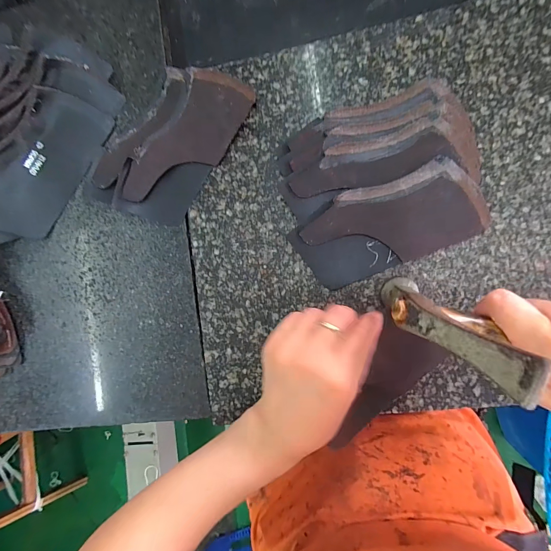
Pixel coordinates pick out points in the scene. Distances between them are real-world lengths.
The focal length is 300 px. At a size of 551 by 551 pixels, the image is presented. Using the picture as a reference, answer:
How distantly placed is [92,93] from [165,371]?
0.959 ft

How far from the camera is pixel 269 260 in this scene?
11.31 inches

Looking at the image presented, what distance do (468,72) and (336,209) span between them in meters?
0.164

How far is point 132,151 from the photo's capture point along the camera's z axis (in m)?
0.294

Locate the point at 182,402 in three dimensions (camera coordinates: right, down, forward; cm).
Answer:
(-9.3, 12.7, 30.1)

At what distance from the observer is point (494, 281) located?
25.5cm

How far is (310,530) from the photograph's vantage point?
32.0 cm

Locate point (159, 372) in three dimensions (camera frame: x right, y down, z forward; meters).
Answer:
(-0.119, 0.099, 0.307)

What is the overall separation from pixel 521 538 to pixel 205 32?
1.967ft

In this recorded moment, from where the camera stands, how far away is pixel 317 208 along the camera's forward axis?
0.271m

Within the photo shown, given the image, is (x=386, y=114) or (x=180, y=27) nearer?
(x=386, y=114)

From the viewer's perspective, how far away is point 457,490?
0.303 meters

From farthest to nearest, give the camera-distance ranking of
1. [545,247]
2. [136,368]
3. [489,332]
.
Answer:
[136,368], [545,247], [489,332]

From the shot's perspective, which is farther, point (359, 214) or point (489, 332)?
point (359, 214)

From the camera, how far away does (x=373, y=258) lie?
271mm

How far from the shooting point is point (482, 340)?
0.149 meters

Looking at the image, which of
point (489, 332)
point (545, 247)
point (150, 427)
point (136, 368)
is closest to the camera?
point (489, 332)

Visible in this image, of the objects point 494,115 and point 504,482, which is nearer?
point 494,115

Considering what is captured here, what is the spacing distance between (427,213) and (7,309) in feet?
1.461

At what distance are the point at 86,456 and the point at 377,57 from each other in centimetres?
164.4

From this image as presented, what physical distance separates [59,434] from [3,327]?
123.5cm

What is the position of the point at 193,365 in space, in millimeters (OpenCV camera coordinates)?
(-82, 89, 300)

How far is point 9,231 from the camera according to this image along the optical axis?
0.322m
